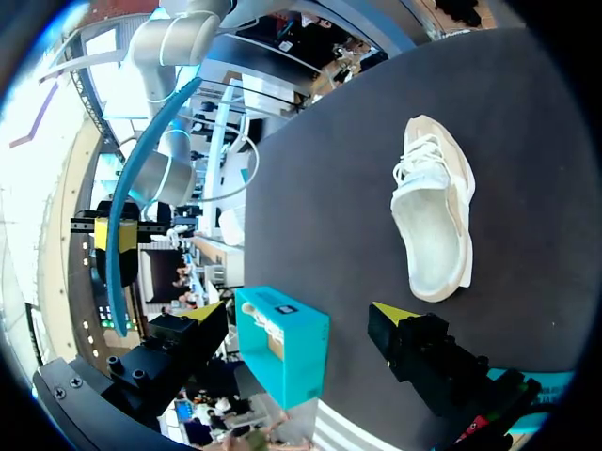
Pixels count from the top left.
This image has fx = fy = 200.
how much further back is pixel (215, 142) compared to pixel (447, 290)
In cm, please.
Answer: 189.8 cm.
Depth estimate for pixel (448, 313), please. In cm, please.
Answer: 24.1 cm.
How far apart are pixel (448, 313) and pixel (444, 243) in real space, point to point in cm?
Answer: 14.7 cm.
